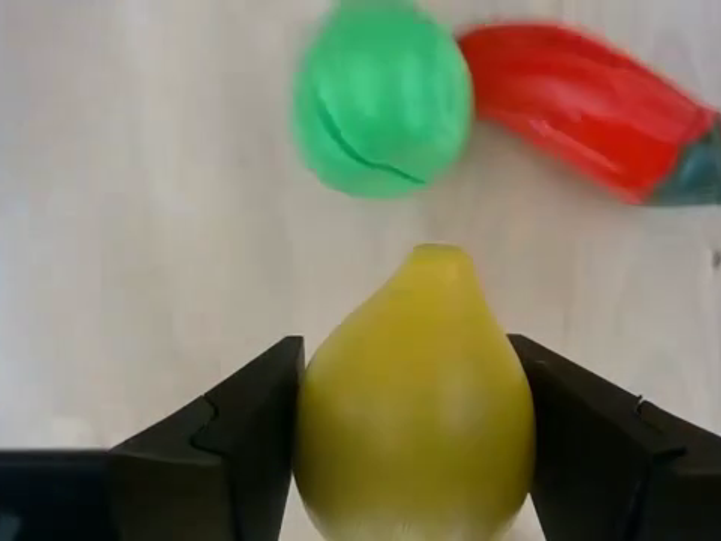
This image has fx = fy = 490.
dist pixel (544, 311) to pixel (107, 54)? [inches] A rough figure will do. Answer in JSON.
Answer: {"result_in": 7}
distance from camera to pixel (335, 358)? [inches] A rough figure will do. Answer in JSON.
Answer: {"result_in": 3}
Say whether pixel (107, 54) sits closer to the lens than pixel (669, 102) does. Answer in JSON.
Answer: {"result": false}
